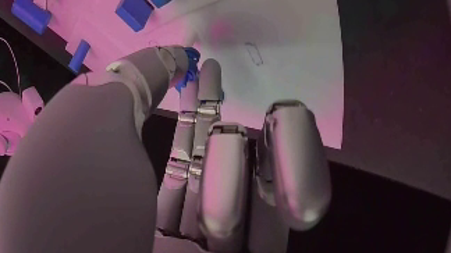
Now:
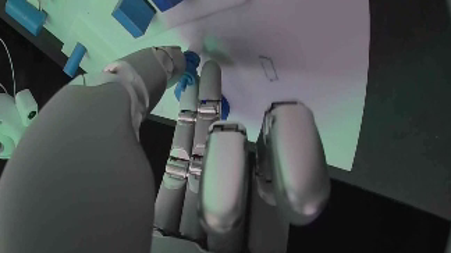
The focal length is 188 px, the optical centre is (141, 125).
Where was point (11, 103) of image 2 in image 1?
[18, 100]
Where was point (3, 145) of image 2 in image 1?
[10, 141]
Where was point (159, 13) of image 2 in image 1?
[156, 9]
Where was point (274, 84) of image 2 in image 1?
[261, 67]
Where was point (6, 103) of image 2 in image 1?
[12, 101]
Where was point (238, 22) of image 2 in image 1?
[225, 14]
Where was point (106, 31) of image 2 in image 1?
[109, 28]
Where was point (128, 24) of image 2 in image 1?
[129, 19]
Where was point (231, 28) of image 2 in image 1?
[219, 20]
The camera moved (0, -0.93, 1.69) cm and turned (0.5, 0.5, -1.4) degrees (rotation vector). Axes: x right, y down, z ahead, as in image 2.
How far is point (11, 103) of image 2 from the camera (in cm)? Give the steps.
Match in image 1: (18, 100)
Lens distortion: too large to triangulate
Depth ≈ 34.9 cm
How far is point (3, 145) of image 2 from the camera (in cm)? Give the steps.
Match in image 1: (10, 141)
Lens distortion: too large to triangulate
Depth ≈ 36.8 cm
